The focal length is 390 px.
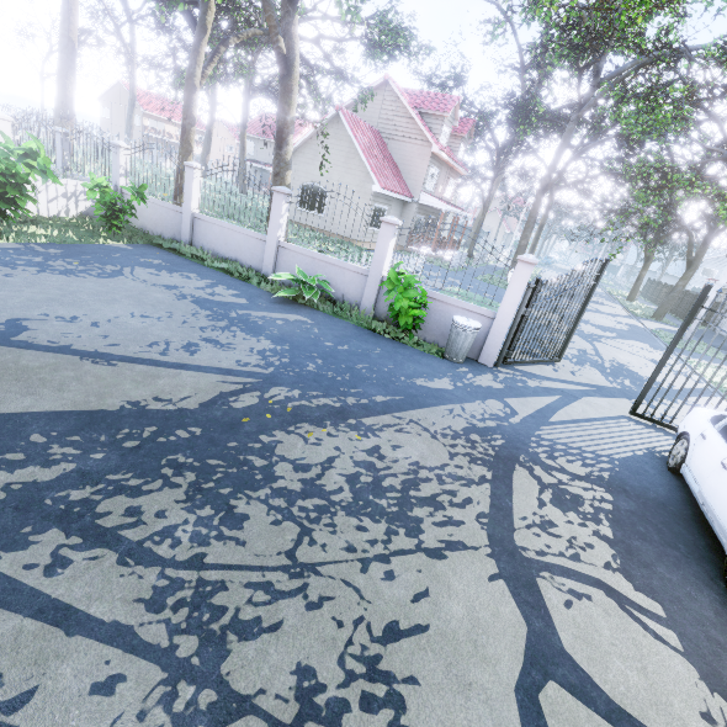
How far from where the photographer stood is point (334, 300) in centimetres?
1087

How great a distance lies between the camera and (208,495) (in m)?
3.69

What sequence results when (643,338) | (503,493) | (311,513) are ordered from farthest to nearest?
1. (643,338)
2. (503,493)
3. (311,513)

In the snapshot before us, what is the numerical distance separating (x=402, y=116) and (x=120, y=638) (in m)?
28.3

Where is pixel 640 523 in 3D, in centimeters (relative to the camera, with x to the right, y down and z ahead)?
(353, 204, 509)

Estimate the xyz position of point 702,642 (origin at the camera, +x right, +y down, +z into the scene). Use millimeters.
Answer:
(3082, 2541, 3610)

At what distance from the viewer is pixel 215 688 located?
2342mm

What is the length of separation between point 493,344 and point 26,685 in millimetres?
8918

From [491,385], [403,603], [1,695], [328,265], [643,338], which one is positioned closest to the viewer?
[1,695]

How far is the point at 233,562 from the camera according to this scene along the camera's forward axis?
3131 mm

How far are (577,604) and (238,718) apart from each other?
3.04 meters

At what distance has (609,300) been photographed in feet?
114

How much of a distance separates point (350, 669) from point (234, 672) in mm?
762

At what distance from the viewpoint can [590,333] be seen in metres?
17.1

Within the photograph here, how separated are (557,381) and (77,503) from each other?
31.8ft

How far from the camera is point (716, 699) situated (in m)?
3.13

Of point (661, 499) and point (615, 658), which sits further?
point (661, 499)

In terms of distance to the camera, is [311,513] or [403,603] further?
[311,513]

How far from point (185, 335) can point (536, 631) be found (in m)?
6.35

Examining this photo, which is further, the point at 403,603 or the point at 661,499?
the point at 661,499

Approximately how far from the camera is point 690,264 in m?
26.9

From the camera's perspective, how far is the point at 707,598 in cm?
415

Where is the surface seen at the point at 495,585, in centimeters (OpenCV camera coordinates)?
(121, 203, 359)
